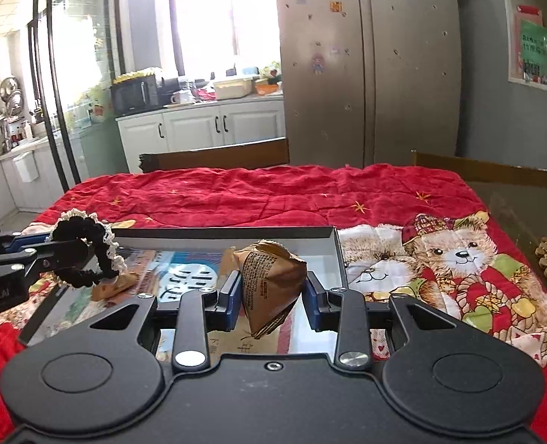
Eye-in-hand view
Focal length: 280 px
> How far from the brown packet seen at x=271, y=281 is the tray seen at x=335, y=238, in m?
Roughly 0.194 m in a straight line.
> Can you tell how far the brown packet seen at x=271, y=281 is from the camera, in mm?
127 mm from the camera.
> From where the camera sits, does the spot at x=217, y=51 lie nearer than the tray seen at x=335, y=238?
no
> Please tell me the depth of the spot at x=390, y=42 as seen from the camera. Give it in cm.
About 101.6 cm.
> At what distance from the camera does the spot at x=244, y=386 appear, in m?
It's roughly 0.050 m from the lens.
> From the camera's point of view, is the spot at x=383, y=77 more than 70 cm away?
yes
